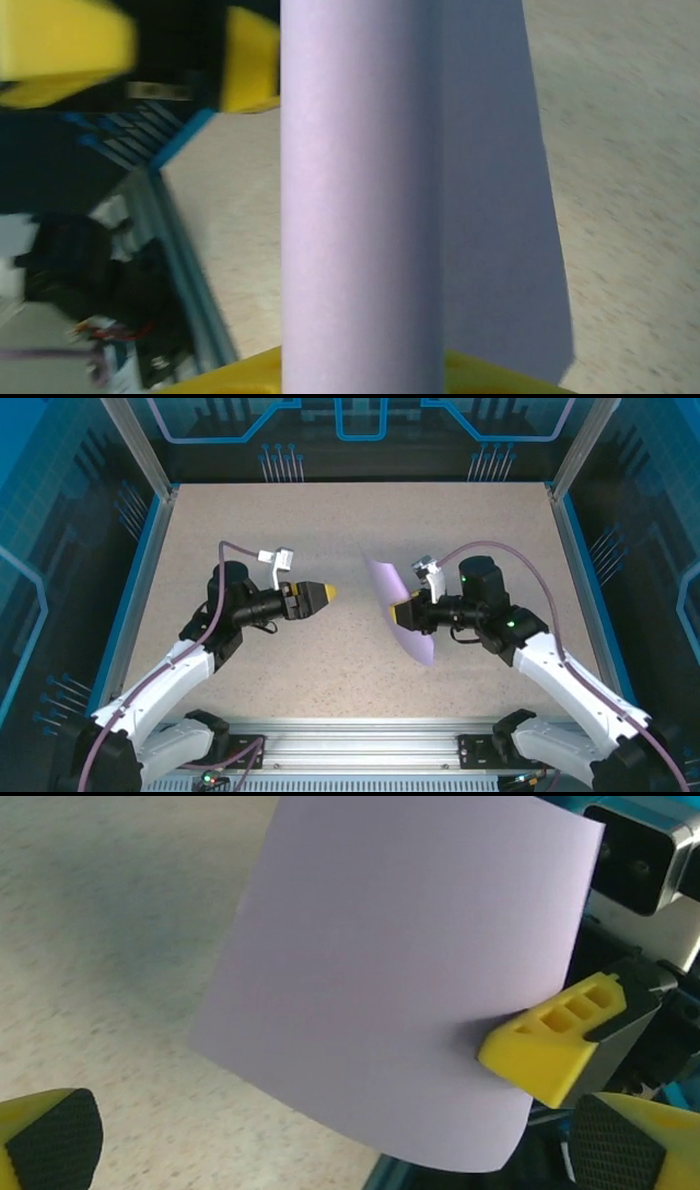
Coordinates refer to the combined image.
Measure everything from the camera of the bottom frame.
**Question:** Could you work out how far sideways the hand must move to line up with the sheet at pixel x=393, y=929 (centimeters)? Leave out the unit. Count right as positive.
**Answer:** +2.1

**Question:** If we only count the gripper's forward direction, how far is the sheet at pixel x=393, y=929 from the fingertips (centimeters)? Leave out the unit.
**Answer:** 9.8

